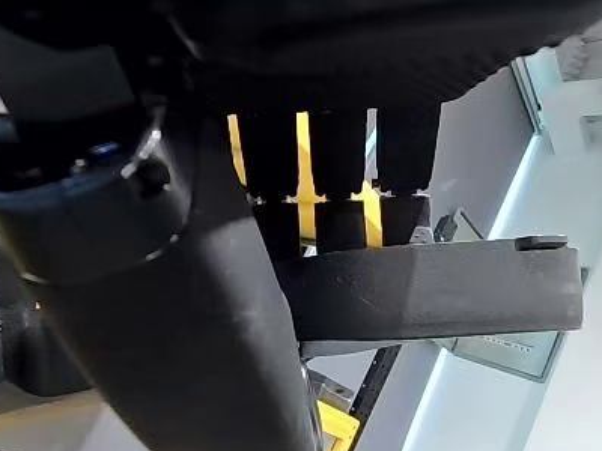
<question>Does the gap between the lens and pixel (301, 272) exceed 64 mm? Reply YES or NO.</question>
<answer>YES</answer>
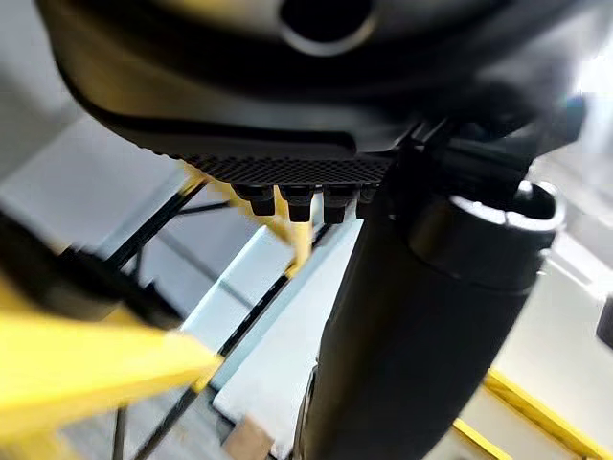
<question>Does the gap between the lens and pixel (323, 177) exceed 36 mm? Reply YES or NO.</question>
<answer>YES</answer>
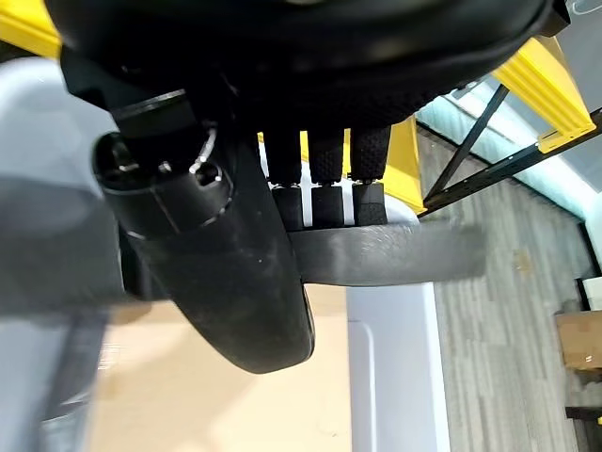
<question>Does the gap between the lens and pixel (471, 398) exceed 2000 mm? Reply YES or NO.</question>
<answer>NO</answer>
